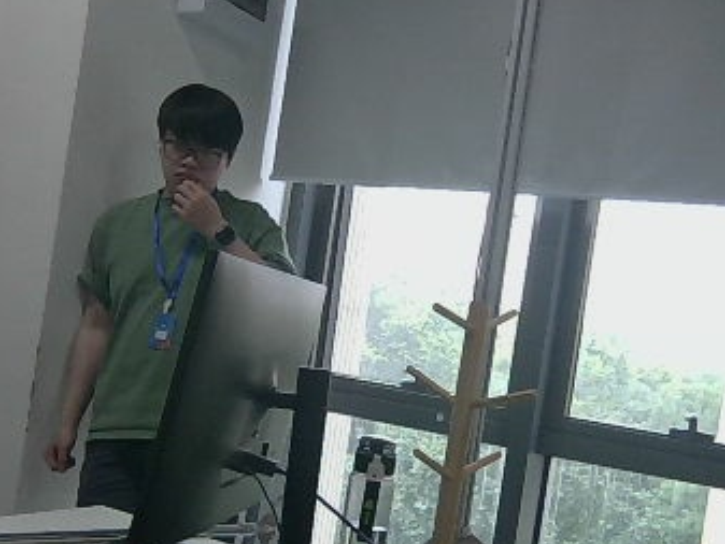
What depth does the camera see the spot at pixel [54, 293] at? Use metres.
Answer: 2.40 m
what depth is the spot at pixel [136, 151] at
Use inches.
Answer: 103 in
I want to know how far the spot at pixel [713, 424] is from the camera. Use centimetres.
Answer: 268 cm
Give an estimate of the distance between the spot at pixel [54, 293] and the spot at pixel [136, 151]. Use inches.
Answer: 18 in
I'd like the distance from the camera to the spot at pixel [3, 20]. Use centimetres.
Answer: 252 cm
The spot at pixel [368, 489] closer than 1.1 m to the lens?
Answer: No
